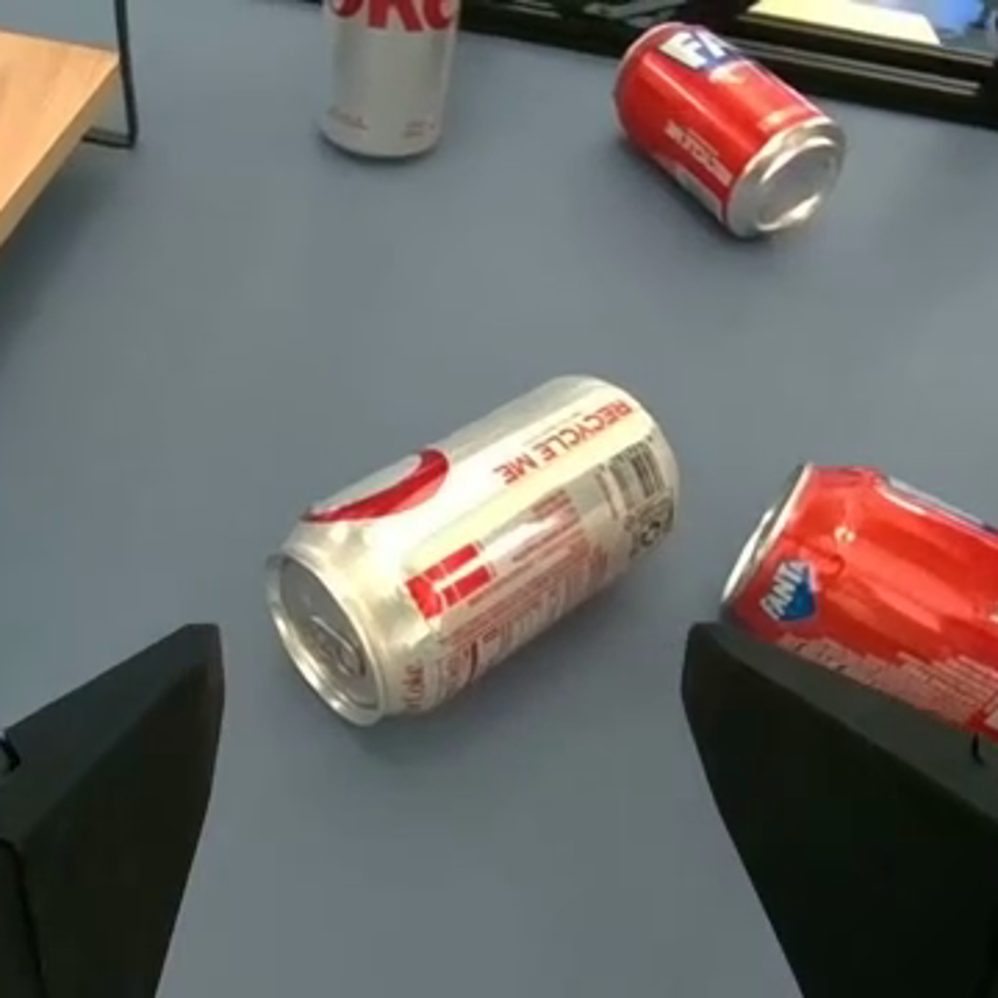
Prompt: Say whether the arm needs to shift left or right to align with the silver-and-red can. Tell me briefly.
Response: Right!

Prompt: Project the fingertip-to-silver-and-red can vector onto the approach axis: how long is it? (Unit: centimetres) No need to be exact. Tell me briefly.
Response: Looks like 12cm.

